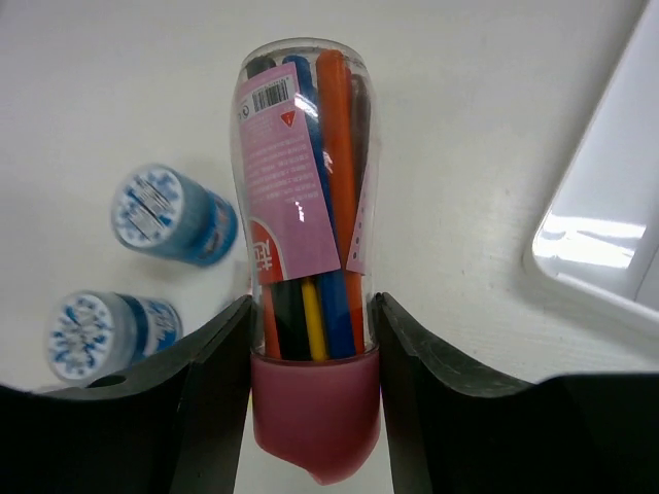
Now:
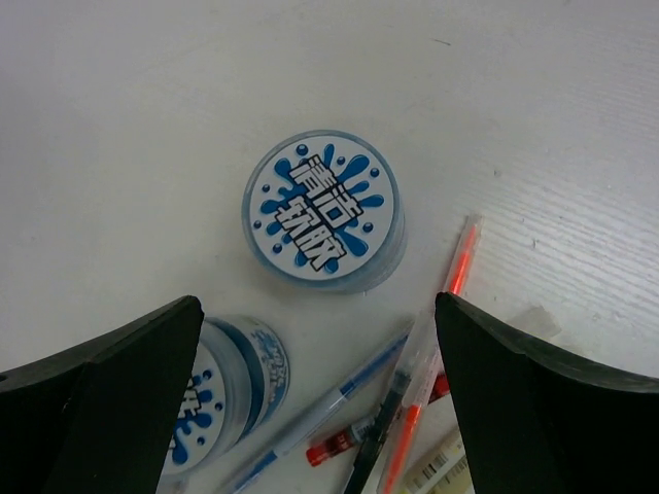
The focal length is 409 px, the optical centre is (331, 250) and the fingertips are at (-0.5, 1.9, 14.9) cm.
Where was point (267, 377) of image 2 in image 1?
[152, 322]
